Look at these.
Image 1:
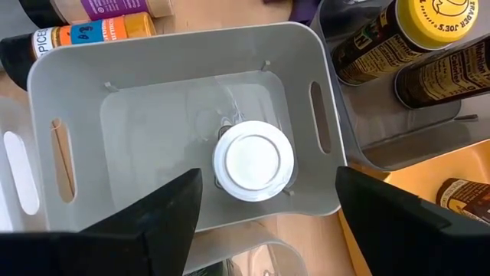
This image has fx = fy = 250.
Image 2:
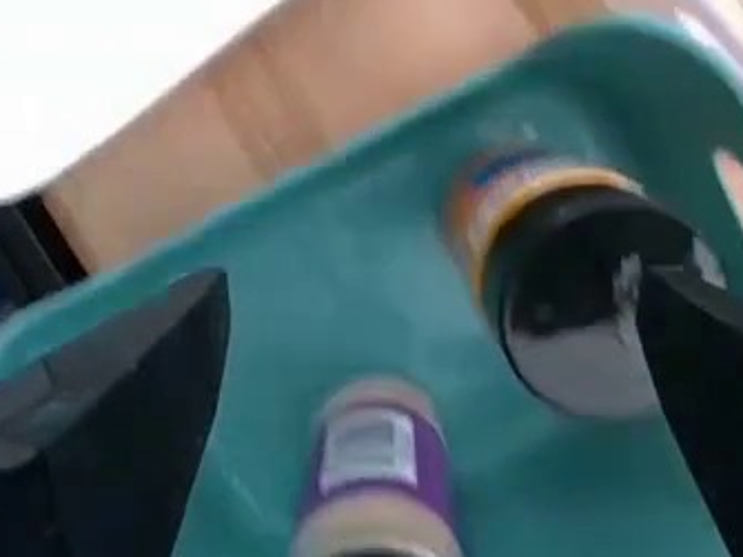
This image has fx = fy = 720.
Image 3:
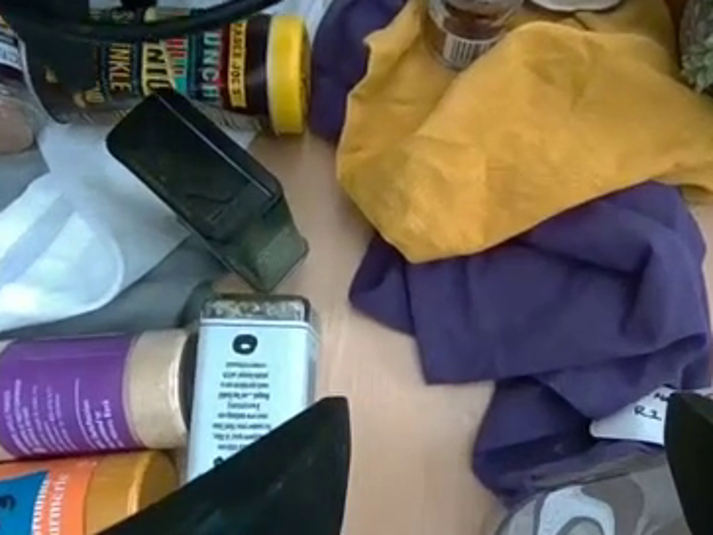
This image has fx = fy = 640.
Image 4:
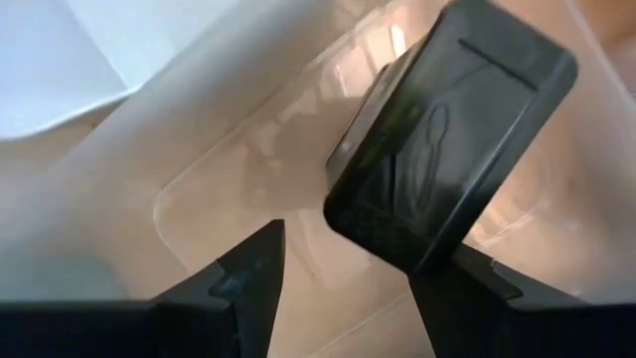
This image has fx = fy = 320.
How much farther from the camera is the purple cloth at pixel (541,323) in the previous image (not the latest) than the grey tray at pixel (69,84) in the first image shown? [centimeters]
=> 8.9
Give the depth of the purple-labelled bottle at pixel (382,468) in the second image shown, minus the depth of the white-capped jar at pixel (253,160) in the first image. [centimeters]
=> 5.6
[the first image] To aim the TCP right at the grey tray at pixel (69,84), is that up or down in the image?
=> up
